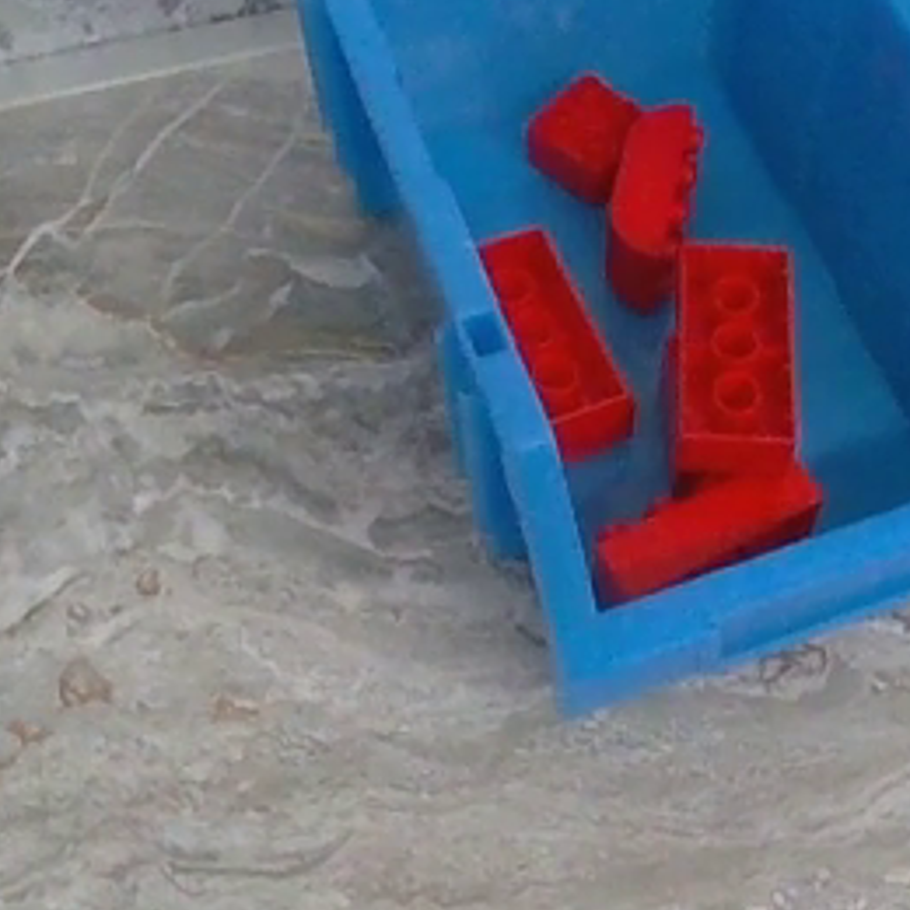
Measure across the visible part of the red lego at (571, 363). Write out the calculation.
Physical size ≈ 6.6 cm
Edge pixels: (519, 234), (605, 445)
Size in pixels = √((605 − 519)² + (445 − 234)²) = 228 px
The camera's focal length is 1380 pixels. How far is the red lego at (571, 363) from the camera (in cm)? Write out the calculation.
Distance from the camera = focal length × physical size ÷ size in pixels = 1380 × 6.6 ÷ 228 = 39.9 cm
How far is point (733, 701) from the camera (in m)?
0.39
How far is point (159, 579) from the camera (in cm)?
40.3
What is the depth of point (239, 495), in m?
0.42
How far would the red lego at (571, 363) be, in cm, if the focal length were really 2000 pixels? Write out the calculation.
Distance from the camera = focal length × physical size ÷ size in pixels = 2000 × 6.6 ÷ 228 = 57.9 cm
